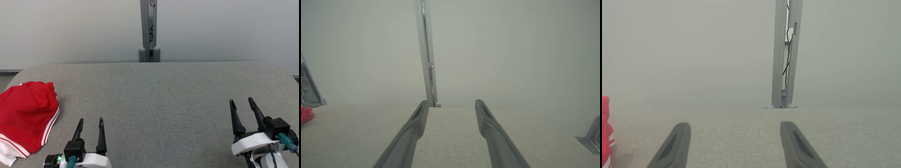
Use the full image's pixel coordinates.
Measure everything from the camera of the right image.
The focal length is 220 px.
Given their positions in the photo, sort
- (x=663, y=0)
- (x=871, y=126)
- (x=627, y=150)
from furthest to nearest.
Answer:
(x=663, y=0) → (x=871, y=126) → (x=627, y=150)

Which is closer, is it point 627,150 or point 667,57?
point 627,150

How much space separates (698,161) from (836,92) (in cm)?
57.2

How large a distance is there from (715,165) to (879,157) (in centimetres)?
21.5

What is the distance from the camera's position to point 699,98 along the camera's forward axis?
72.8cm

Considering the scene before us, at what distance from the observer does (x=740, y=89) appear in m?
0.718

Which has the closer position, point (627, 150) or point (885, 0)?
point (627, 150)

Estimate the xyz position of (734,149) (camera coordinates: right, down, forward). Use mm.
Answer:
(-24, 92, 307)

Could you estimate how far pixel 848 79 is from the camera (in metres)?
0.720

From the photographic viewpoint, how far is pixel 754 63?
0.692 meters

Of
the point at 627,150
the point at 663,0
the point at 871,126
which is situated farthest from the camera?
the point at 663,0

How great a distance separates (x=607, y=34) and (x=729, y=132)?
21.26 inches

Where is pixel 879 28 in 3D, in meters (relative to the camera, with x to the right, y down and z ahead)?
(0.356, -0.154, 0.667)

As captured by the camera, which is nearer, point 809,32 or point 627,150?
point 627,150

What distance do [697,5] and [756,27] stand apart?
0.559 feet

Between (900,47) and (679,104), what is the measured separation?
0.693 meters

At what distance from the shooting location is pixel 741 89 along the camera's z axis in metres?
0.718

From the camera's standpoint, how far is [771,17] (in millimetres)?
649

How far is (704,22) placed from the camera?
649 mm

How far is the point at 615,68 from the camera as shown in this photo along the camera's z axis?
2.262 ft

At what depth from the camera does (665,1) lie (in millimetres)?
628

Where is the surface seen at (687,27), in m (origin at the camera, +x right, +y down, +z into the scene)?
(-0.182, -0.159, 0.652)

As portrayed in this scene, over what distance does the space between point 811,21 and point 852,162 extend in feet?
1.538
